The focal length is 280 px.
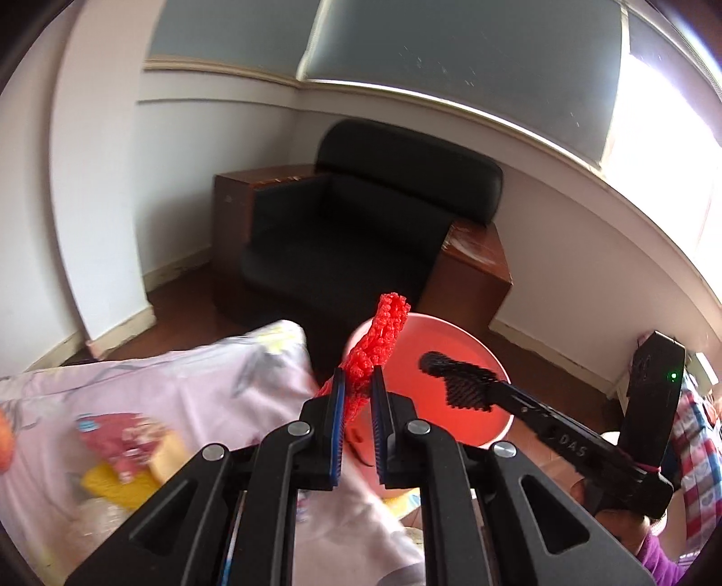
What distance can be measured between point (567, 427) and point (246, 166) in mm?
1527

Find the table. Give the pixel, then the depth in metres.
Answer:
(190, 383), 0.253 metres

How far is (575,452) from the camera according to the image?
102 millimetres

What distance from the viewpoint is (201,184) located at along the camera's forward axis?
3.404ft

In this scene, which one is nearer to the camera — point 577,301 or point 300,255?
point 300,255

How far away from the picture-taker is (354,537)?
0.574 feet

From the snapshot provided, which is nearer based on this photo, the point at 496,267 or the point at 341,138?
the point at 496,267

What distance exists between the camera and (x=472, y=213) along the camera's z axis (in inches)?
38.22

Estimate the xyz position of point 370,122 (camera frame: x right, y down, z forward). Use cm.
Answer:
(5.1, -84.9, 108.3)

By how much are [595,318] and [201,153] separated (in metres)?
2.065

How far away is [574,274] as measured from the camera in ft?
3.423

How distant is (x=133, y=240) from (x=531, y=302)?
1700 millimetres

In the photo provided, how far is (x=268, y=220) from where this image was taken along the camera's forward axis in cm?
84.0

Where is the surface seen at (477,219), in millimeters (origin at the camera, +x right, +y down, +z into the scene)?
(457, -335, 974)

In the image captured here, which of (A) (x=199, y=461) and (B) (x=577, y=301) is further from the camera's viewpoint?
(B) (x=577, y=301)

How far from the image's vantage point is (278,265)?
0.768 meters

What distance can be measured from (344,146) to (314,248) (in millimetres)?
548

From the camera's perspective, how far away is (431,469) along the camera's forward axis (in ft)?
0.202
